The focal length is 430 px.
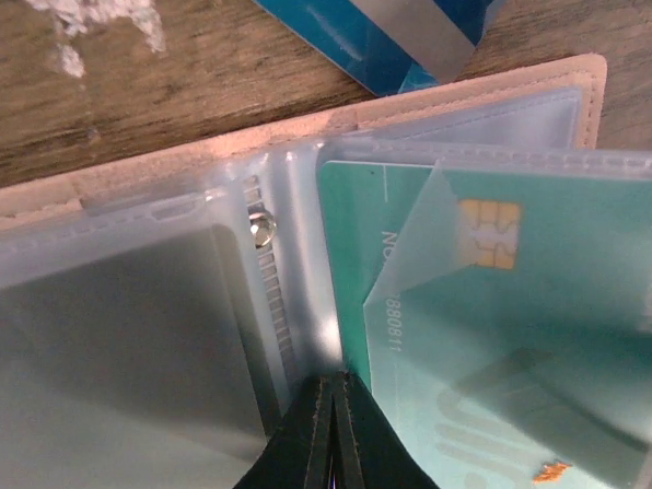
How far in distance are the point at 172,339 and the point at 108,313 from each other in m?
0.010

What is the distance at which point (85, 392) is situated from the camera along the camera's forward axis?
0.063m

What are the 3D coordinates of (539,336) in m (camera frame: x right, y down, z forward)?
(0.030, 0.013, 0.060)

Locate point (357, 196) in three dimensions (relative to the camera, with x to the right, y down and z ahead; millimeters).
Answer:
(5, -8, 67)

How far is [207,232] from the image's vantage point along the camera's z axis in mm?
64

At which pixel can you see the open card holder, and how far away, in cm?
[140, 175], 6.1 cm

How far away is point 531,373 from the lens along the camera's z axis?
0.210 feet

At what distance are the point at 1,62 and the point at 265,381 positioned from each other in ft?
0.202

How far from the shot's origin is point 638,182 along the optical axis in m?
0.044

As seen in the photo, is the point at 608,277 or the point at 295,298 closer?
the point at 608,277

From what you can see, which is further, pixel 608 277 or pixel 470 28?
pixel 470 28

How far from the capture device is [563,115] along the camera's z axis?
82mm

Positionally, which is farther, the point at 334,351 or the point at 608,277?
the point at 334,351

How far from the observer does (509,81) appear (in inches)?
3.17

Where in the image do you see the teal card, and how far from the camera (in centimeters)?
[523,306], 5.9 centimeters

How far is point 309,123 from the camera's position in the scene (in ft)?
0.223

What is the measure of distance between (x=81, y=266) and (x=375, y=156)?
43 millimetres

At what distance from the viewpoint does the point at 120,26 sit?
0.054 m

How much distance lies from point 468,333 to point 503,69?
0.051 meters
